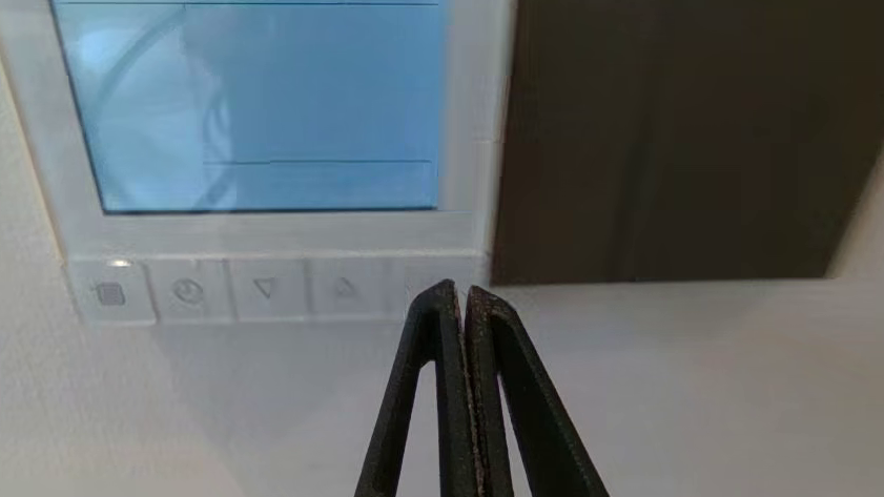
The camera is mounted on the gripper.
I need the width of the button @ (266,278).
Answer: 1.6 cm.
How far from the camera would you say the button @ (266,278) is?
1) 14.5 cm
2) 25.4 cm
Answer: 1)
